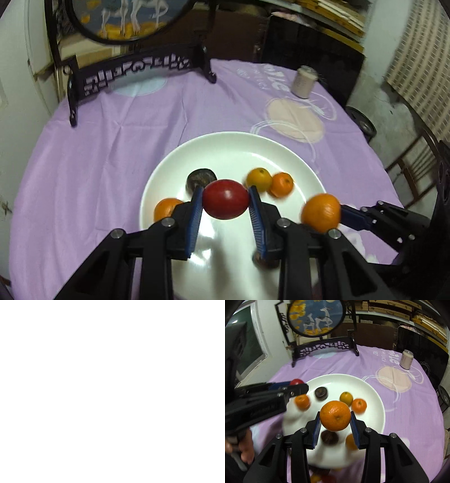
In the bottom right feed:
Guess how far the orange at (335,415) is from the lens. [centimetres] No need to be exact. Reply in plain English.
Answer: 10 cm.
Before the grasp: does the orange at (335,415) fit within a 2 cm grip aperture?
Answer: no
